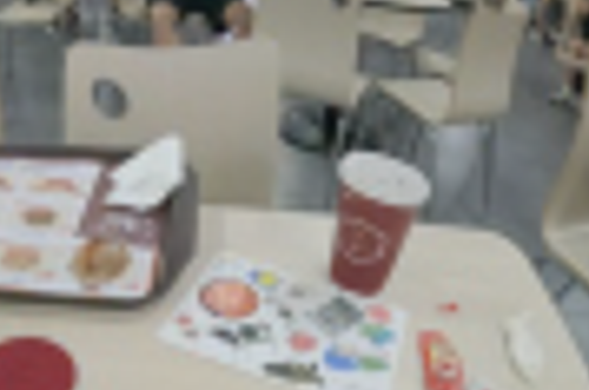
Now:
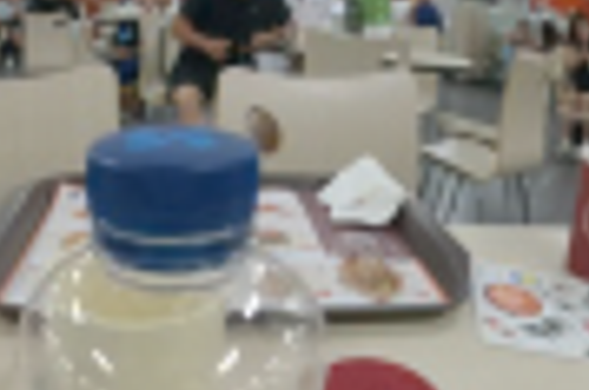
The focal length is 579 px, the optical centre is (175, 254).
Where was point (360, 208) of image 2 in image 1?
[137, 190]
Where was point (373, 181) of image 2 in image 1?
[164, 164]
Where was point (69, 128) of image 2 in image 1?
out of view
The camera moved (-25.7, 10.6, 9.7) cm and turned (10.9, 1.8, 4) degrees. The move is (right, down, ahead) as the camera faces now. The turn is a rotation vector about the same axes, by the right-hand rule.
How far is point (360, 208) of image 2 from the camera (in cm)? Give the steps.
In image 1: (137, 190)
Lens distortion: too large to triangulate
Depth by eye ~ 57.2 cm
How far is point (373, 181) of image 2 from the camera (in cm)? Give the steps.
In image 1: (164, 164)
Lens distortion: too large to triangulate
Depth by eye ~ 60.1 cm
